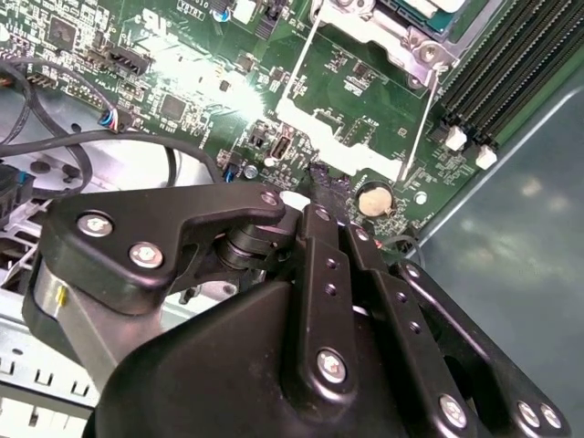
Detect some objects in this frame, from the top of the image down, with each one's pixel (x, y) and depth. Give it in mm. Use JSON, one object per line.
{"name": "black memory slot", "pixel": [519, 15], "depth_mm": 157}
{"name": "black memory slot", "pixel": [559, 36], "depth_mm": 162}
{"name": "black memory slot", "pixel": [523, 46], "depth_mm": 164}
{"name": "black cable", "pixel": [33, 61], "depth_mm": 176}
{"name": "black memory slot", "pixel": [554, 65], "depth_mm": 168}
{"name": "green circuit board", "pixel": [212, 84], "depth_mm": 181}
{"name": "black cable", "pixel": [24, 115], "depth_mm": 184}
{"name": "black cable", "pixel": [188, 149], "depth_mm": 191}
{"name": "black cable", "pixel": [80, 156], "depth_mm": 192}
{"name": "black cable", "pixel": [171, 156], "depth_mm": 207}
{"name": "black cable", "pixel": [391, 241], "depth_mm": 223}

